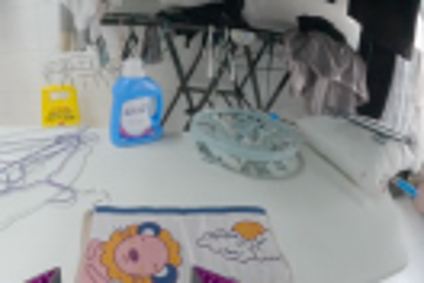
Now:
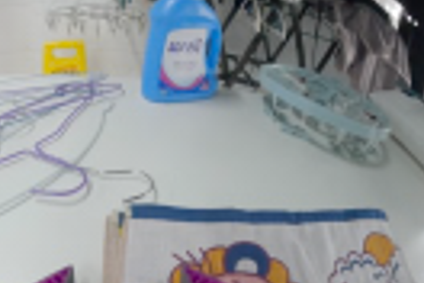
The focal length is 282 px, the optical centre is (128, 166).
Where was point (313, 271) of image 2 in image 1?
[186, 235]
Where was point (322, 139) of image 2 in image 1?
[234, 163]
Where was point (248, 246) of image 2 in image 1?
[151, 223]
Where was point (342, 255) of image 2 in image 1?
[211, 230]
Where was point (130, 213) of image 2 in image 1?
[94, 210]
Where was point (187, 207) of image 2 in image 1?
[124, 206]
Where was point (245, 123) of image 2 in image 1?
[175, 157]
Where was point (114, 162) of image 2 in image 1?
[89, 185]
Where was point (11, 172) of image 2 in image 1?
[35, 191]
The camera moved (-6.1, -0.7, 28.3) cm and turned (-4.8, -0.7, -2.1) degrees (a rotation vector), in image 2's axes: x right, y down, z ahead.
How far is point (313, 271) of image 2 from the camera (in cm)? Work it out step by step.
Match in image 1: (186, 235)
Lens distortion: too large to triangulate
Estimated depth ~ 19.7 cm
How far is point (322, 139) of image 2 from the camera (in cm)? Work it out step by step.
Match in image 1: (234, 163)
Lens distortion: too large to triangulate
Estimated depth ~ 40.5 cm
